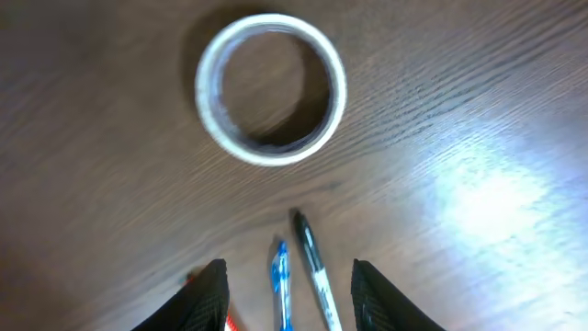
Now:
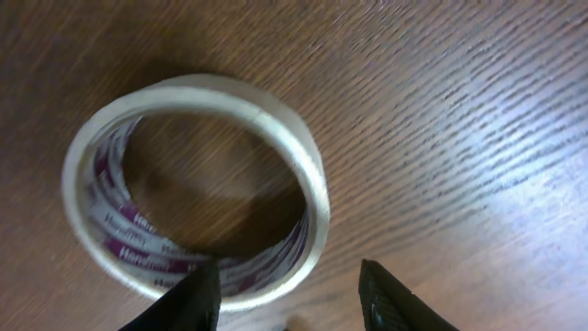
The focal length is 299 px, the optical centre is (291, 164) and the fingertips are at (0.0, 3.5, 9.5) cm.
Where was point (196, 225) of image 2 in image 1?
[257, 117]
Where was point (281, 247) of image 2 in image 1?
[309, 136]
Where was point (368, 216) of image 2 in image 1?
[363, 123]
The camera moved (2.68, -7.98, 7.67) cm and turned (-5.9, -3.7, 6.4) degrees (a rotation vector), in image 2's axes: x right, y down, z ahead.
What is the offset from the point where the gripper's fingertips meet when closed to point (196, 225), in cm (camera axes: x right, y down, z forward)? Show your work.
Match in image 1: (257, 117)
Lens distortion: small
Corrected for the turn = (257, 117) rotated by (5.9, 3.7, -6.4) degrees = (269, 88)
Shift in y = 88 - 225 = -137 px
Pixels from centre = 88 - 164 = -76 px
Depth = (focal length * move down - pixels from centre * move ahead) / shift = (299 * (-7.98) - (-76) * 7.67) / (-137) = (-2386.02 - (-582.92)) / (-137) = -1803.1 / (-137) = 13.2 cm
Right of the camera = (x - centre x) * depth / focal length = (196 - 291) * 13.2 / 299 = -4.2 cm
Down from the camera = (y - centre y) * depth / focal length = (225 - 164) * 13.2 / 299 = 2.7 cm
Offset = (right, down, depth) - fingertips = (-4.2, 2.7, 13.2) - (0.0, 3.5, 9.5) = (-4.2, -0.8, 3.7) cm
Between the fingers? no
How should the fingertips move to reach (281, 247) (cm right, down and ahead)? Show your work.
Match in image 1: (309, 136)
Lens distortion: small
Corrected for the turn = (309, 136) rotated by (5.9, 3.7, -6.4) degrees = (324, 101)
Shift in y = 101 - 247 = -146 px
Pixels from centre = 101 - 164 = -63 px
Depth = (focal length * move down - pixels from centre * move ahead) / shift = (299 * (-7.98) - (-63) * 7.67) / (-146) = (-2386.02 - (-483.21)) / (-146) = -1902.81 / (-146) = 13.0 cm
Right of the camera = (x - centre x) * depth / focal length = (281 - 291) * 13.0 / 299 = -0.4 cm
Down from the camera = (y - centre y) * depth / focal length = (247 - 164) * 13.0 / 299 = 3.6 cm
Offset = (right, down, depth) - fingertips = (-0.4, 3.6, 13.0) - (0.0, 3.5, 9.5) = (-0.4, 0.1, 3.5) cm
Between the fingers? no
